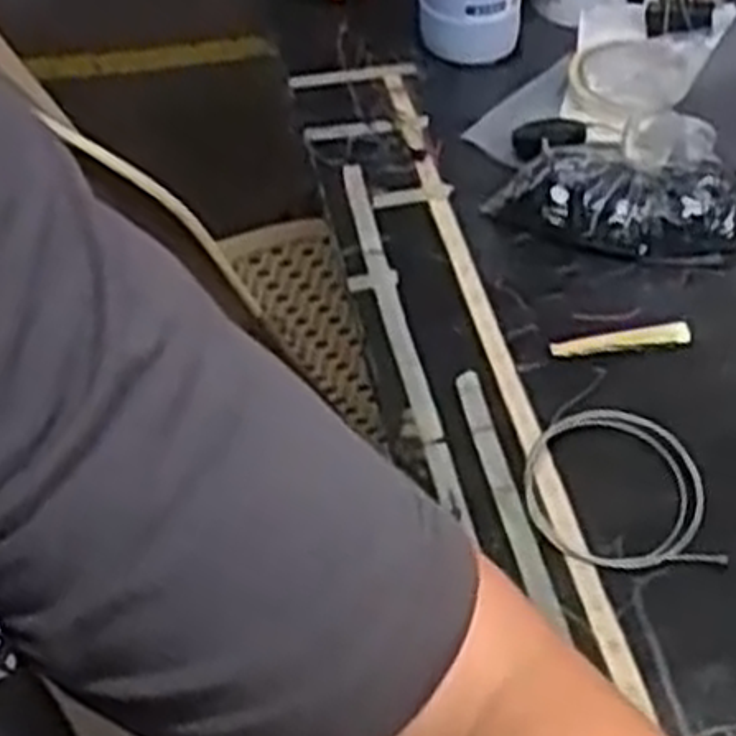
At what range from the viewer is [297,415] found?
31.7cm

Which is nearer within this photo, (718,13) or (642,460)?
(642,460)

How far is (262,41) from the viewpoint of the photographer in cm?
271.1

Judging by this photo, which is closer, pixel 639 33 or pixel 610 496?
pixel 610 496

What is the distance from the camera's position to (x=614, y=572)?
62.6 centimetres

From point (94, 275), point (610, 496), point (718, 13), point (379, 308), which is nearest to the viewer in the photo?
point (94, 275)

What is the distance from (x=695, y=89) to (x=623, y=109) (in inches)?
3.40

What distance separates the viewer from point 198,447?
0.940ft

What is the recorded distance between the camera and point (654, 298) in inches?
30.88

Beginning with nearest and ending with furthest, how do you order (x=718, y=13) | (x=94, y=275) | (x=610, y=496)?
(x=94, y=275) → (x=610, y=496) → (x=718, y=13)

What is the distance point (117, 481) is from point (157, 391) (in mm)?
21

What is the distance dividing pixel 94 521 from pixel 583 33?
0.802 metres

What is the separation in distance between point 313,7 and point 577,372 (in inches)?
17.60

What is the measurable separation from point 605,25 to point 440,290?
321 mm

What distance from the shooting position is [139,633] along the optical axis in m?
0.279

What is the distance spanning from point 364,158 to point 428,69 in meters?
0.155

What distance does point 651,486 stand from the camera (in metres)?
0.657

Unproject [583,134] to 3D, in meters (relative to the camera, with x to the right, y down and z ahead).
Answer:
(0.148, -0.160, 0.859)

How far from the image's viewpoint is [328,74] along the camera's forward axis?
98.1cm

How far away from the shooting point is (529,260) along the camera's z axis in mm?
800

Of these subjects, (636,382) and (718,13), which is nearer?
(636,382)

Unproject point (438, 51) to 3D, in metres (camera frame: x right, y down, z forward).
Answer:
(0.056, -0.248, 0.996)

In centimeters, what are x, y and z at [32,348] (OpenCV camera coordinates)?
(-6.7, -0.4, 26.9)
